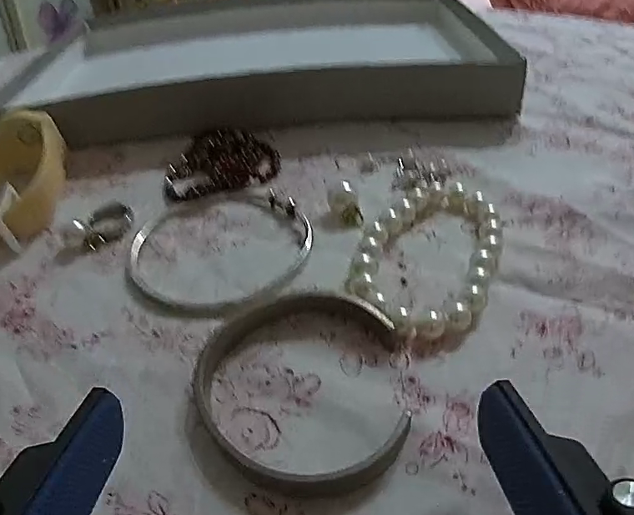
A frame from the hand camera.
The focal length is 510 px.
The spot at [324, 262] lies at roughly 191 mm from the camera.
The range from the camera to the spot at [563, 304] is 165 mm.
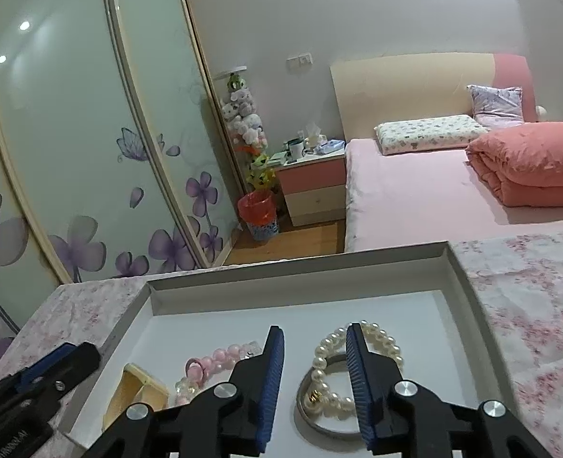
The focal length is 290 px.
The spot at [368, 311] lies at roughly 232 mm from the camera.
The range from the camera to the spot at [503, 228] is 738 mm.
